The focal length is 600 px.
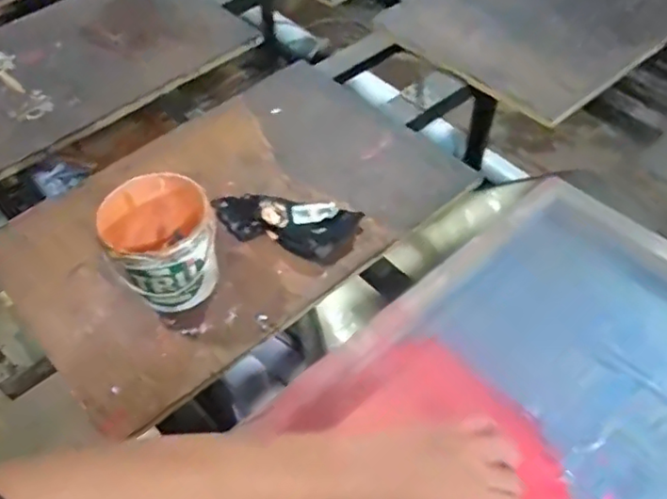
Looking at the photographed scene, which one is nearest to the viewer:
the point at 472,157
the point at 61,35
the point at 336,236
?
the point at 336,236

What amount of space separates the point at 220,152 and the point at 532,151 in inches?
63.74

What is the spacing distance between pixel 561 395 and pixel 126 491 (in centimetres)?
47.1

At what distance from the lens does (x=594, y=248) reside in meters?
0.737

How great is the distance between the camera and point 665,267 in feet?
2.348

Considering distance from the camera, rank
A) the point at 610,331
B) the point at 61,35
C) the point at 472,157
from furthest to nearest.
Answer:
the point at 472,157
the point at 61,35
the point at 610,331

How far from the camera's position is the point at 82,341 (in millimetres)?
722

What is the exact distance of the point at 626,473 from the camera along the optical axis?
1.974 feet

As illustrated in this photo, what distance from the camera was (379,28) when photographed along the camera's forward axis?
1.231 meters

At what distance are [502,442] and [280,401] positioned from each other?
0.242m

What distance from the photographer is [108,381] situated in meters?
0.683

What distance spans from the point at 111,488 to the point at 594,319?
1.846 ft

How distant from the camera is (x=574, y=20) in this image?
117.2 cm

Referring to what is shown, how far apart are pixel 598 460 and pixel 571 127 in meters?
1.752

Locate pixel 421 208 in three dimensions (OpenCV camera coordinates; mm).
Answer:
(119, -55, 835)

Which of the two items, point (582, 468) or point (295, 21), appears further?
point (295, 21)

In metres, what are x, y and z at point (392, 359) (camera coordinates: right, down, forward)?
(0.064, 0.121, 0.661)

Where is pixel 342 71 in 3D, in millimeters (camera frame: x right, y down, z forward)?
(17, -360, 1233)

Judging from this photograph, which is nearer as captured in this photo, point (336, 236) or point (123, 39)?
point (336, 236)

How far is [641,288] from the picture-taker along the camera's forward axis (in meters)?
0.715

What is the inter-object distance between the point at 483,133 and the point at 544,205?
1.127 metres

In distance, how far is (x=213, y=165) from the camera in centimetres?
87.7

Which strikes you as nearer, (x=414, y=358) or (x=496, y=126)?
(x=414, y=358)
